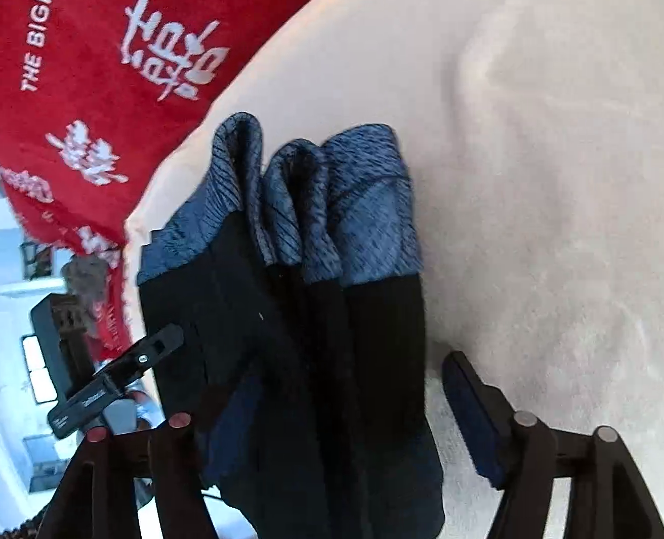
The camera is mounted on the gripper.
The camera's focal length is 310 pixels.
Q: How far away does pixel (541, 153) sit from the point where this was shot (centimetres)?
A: Its depth is about 8.3 centimetres.
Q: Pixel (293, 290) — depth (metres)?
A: About 0.091 metres.
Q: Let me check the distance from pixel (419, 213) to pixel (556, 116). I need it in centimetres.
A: 6.8 centimetres or so.
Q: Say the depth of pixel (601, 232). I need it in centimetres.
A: Roughly 6.9 centimetres from the viewpoint.
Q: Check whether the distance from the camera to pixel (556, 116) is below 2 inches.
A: No
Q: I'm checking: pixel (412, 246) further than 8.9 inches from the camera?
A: No
